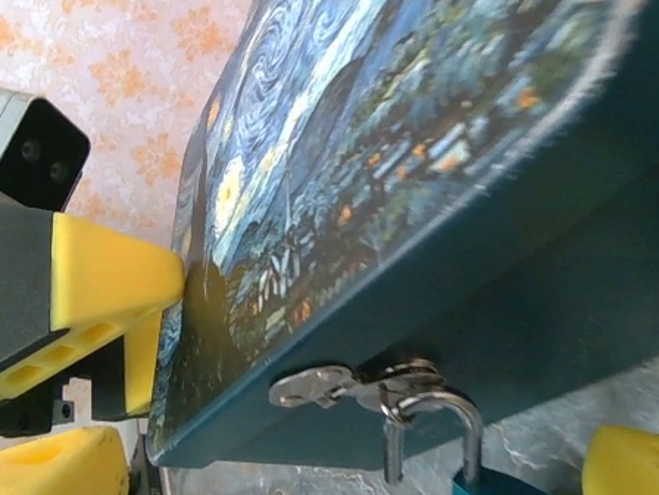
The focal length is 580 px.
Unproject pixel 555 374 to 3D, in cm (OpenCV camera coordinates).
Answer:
(4.8, 2.7, 12.1)

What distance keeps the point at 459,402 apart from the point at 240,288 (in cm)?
5.3

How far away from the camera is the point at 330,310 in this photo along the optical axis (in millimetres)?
89

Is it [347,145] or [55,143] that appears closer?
[347,145]

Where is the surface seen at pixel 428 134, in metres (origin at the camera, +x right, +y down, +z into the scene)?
(0.013, -0.015, 0.075)

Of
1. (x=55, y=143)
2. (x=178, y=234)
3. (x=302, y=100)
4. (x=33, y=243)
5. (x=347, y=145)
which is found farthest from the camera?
(x=55, y=143)

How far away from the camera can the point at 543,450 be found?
0.447 ft

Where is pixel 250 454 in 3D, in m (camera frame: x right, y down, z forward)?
(-0.021, 0.055, 0.155)

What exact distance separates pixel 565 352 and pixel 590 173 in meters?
0.060

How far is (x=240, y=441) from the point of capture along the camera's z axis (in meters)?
0.142

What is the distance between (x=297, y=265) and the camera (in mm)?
103

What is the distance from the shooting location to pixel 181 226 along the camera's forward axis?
20.3cm

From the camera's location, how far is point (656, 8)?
5.1 centimetres

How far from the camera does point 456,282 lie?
8.0 cm

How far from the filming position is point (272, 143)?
13.3 centimetres

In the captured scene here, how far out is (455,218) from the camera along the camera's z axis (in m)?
0.068

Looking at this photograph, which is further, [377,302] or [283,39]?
[283,39]

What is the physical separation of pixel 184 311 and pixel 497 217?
12.2 centimetres

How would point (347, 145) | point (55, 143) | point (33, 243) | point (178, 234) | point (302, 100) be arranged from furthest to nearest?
point (55, 143)
point (178, 234)
point (33, 243)
point (302, 100)
point (347, 145)

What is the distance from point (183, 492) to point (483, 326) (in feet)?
1.103

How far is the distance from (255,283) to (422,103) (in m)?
0.058

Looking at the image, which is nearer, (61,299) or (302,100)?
(302,100)

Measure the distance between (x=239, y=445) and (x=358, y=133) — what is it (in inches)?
3.53
